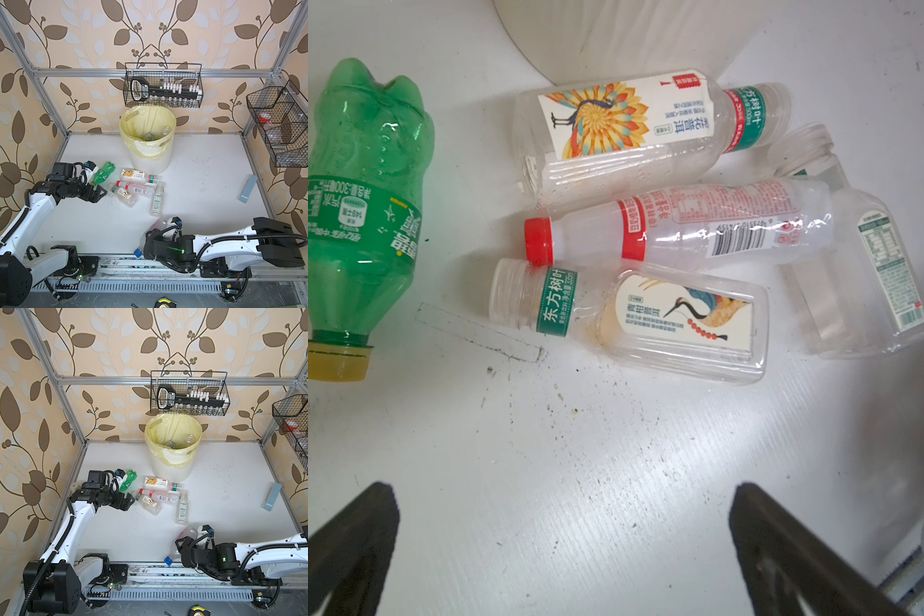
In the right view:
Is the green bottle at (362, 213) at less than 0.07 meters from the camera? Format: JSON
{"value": false}
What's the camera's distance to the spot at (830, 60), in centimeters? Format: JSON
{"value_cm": 36.3}
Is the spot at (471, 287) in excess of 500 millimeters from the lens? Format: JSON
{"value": false}
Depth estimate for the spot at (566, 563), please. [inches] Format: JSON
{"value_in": 8.6}
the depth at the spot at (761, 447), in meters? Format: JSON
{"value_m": 0.277}
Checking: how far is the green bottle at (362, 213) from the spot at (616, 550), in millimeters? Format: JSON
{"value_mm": 242}
